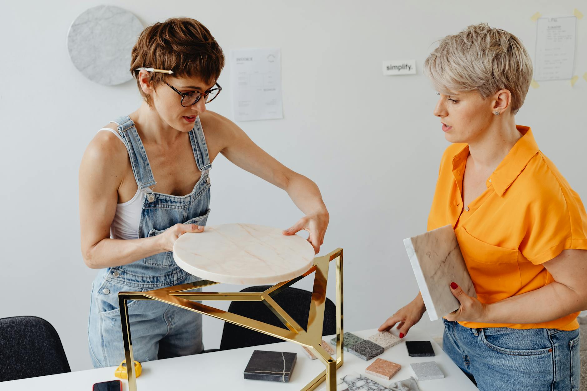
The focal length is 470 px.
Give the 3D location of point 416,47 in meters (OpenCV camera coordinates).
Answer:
(0.74, -0.88, 2.83)

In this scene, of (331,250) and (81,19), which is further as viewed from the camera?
(331,250)

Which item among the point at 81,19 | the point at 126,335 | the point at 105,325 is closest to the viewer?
the point at 126,335

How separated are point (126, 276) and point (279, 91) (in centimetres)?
155

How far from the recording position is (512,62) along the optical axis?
50.7 inches

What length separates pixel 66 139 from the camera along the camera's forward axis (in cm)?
250

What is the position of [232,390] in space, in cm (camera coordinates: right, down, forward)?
(-18, 57, 137)

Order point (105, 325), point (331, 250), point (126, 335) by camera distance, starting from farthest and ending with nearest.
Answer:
point (331, 250) → point (105, 325) → point (126, 335)

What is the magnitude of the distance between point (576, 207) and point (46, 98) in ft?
7.89

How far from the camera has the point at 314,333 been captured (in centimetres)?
108

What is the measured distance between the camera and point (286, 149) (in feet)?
9.14

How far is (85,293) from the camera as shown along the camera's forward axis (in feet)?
8.89

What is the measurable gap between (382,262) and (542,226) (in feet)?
6.28

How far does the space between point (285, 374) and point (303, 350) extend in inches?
6.5

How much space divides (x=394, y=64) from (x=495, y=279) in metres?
1.76

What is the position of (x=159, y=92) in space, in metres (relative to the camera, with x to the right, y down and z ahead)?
(-0.37, -0.28, 1.31)

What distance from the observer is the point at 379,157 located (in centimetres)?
294

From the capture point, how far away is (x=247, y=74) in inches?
104

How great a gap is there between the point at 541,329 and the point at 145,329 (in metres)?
1.20

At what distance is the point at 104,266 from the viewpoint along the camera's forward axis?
1377 mm

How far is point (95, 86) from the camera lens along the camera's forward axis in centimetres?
248

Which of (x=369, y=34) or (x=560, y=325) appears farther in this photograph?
(x=369, y=34)

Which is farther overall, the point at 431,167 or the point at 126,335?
the point at 431,167
